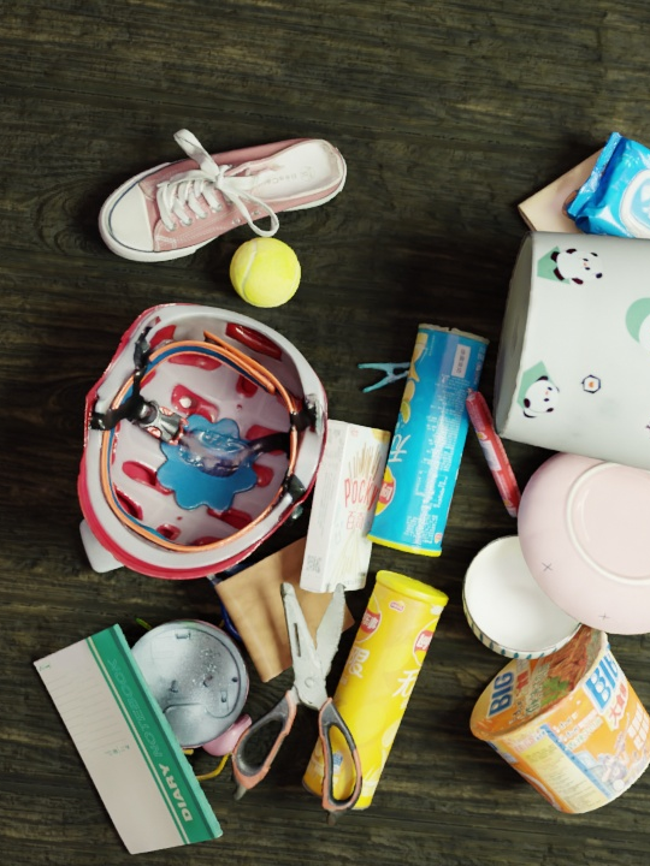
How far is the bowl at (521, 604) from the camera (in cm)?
104.1
